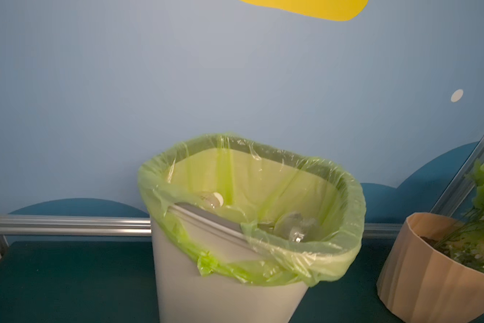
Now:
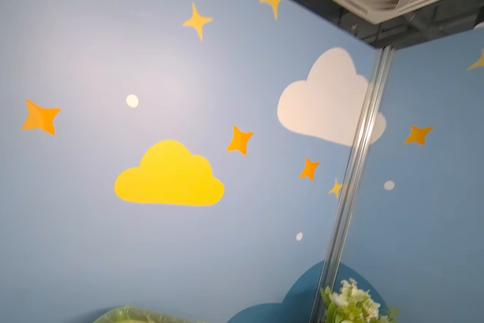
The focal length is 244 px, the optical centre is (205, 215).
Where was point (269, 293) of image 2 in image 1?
[384, 171]
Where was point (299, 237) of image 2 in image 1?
[456, 96]
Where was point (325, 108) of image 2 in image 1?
out of view
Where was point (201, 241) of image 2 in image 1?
[317, 79]
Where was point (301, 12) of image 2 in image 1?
out of view
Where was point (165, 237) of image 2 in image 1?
[274, 66]
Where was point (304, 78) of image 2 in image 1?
out of view
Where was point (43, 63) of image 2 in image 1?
out of view
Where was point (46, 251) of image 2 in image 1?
[149, 62]
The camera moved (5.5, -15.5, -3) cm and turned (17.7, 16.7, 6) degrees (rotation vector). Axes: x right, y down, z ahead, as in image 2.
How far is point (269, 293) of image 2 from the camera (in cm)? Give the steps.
Match in image 1: (384, 171)
Lens distortion: small, but non-square pixels can throw off triangulation
Depth ≈ 74.9 cm
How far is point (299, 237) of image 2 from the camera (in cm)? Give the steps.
Match in image 1: (456, 96)
Lens distortion: small, but non-square pixels can throw off triangulation
Depth ≈ 73.6 cm
